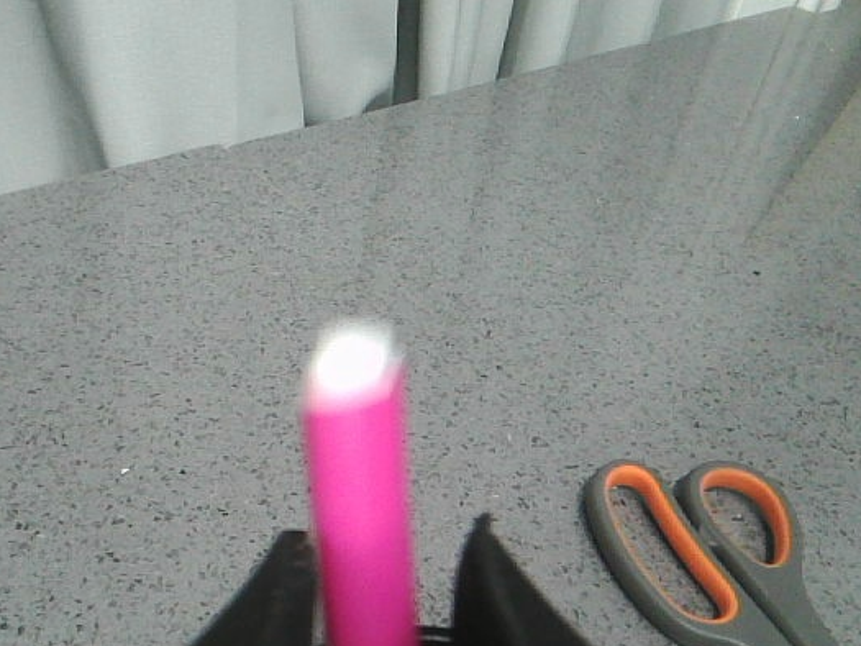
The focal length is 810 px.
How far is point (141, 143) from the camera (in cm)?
45.3
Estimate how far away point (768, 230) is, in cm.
48.6
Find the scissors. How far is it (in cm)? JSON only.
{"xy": [766, 628], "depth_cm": 26.4}
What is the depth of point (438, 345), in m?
0.37
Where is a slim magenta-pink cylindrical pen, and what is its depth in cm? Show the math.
Location: (353, 379)
Endpoints: (318, 559), (410, 552)
Size in pixels = √((410 - 318)² + (559 - 552)²) = 92 px
True size ≈ 1.2 cm
Distance = focal length · true size / size in pixels = 810 · 1.2 / 92 = 10.6 cm
